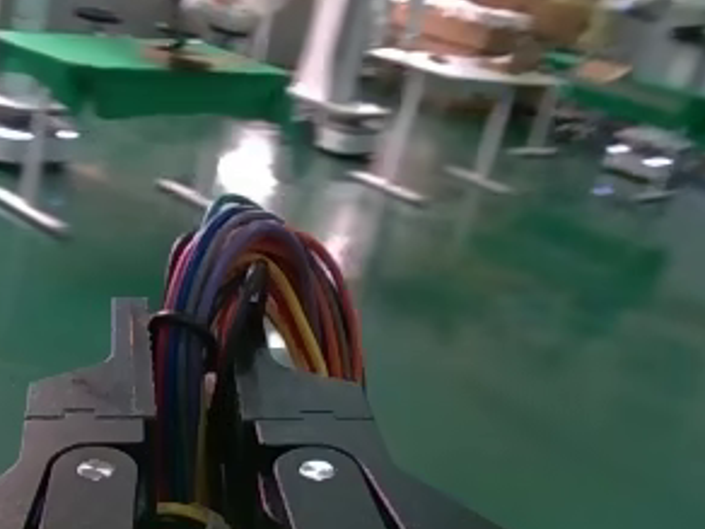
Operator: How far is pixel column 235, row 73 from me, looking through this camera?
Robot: 4.27 metres
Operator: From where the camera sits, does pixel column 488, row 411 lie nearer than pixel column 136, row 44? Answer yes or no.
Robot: yes
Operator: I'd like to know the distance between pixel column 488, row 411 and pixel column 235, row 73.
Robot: 1.68 metres
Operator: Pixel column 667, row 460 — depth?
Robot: 3.59 metres
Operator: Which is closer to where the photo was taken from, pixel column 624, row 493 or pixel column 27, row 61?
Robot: pixel column 624, row 493
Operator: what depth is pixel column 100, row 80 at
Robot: 3.80 metres
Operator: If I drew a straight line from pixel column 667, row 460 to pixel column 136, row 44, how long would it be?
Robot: 2.54 metres
